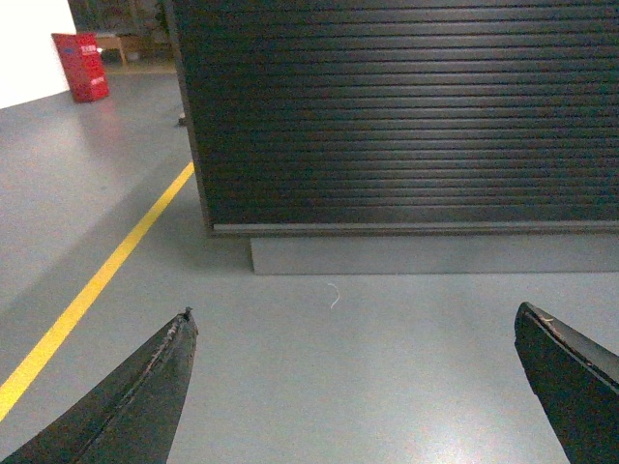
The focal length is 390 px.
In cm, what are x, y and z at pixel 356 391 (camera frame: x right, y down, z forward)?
(7.4, 29.8, 76.9)

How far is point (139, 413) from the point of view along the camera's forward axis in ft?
0.245

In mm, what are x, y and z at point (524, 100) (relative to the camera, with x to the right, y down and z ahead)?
(416, -286, 784)

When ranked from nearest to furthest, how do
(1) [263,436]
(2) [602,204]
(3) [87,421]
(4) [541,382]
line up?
(3) [87,421]
(4) [541,382]
(1) [263,436]
(2) [602,204]

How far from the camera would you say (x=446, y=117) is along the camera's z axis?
2.635 ft

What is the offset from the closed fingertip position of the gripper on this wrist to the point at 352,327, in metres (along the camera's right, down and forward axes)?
(0.070, 0.183, 0.822)

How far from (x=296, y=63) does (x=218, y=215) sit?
39.4 cm

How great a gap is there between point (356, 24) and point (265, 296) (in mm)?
691

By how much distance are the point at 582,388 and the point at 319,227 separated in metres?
0.861

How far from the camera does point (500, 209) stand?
897 mm

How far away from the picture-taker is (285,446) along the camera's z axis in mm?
665

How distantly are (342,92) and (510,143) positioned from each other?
1.213 ft

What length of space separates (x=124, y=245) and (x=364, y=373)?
0.990m

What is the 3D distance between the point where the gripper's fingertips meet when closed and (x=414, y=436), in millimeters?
684

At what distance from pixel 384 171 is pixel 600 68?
455 millimetres

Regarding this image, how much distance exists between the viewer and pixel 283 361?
0.855 m

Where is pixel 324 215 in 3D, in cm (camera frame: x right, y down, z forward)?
(1.3, -6.0, 91.8)

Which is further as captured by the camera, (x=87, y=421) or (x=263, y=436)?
(x=263, y=436)

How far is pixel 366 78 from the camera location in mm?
769

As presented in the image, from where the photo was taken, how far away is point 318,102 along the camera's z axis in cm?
79.4

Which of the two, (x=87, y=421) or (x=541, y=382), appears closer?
(x=87, y=421)

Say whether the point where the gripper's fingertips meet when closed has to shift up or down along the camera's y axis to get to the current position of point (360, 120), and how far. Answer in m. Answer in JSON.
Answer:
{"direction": "up", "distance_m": 0.273}

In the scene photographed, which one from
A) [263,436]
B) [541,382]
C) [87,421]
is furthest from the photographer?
[263,436]

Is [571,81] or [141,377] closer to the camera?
[141,377]

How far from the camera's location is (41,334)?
0.958m

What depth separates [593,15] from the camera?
69.6 cm

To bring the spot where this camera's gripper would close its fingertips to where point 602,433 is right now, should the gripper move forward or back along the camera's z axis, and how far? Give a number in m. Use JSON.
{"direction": "back", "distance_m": 0.026}
